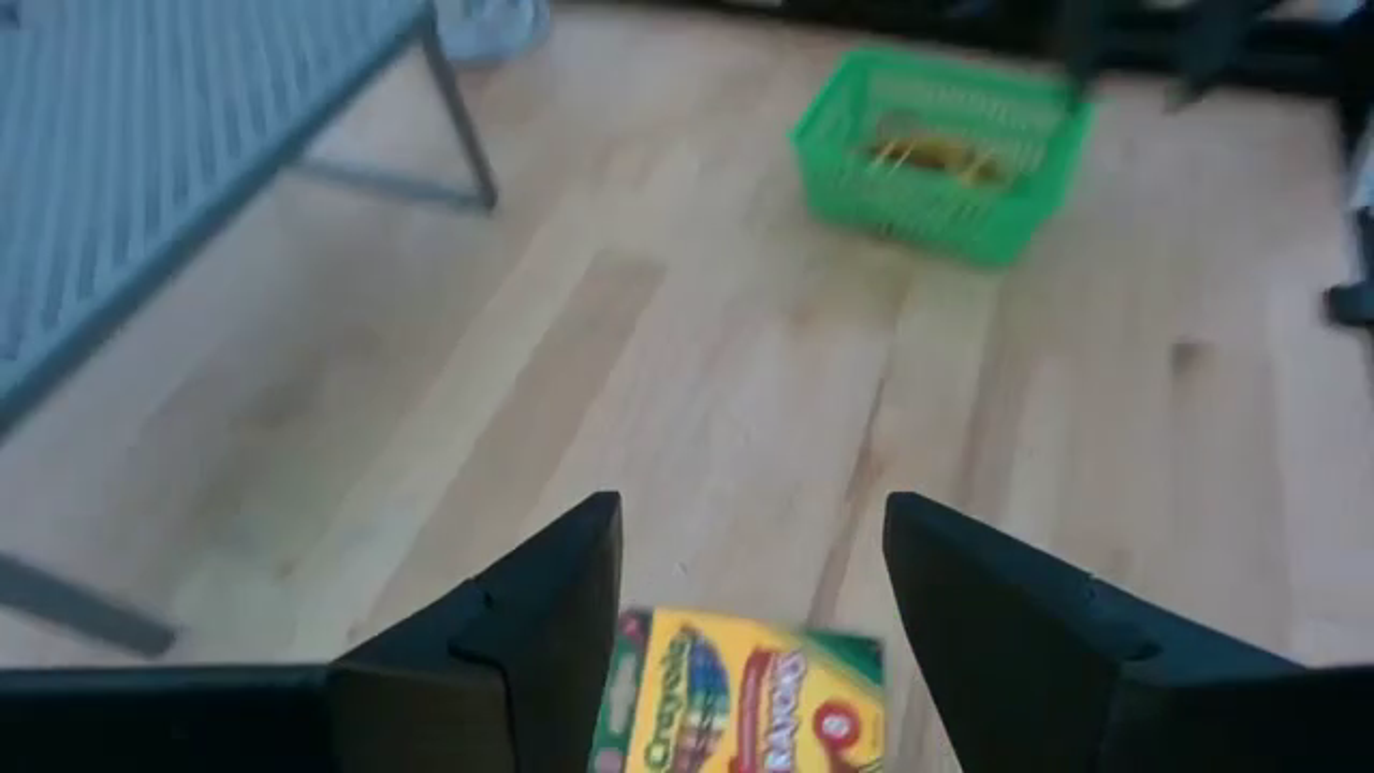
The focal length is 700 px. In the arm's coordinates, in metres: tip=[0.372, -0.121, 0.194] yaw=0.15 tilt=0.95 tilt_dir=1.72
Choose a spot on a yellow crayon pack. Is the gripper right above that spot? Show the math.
Yellow crayon pack: pixel (741, 696)
Spot straight below the gripper: (722, 731)
Gap right in the image: about 0.008 m
Gap up in the image: about 0.013 m
Image right, in the arm's axes = (cos(yaw), sin(yaw)) = (cos(0.15), sin(0.15)) = (0.989, 0.149)
Image up, in the arm's axes = (-sin(yaw), cos(yaw)) = (-0.149, 0.989)
Move = gap right * image right + gap up * image up = 0.008 * (0.989, 0.149) + 0.013 * (-0.149, 0.989) = (0.006, 0.014) m
Goal = tip + move = (0.372, -0.121) + (0.006, 0.014) = (0.378, -0.107) m
Distance to move = sqrt(0.006^2 + 0.014^2) = 0.015 m
Lined up (within 0.02 m)? 0.015 < 0.02, so yes
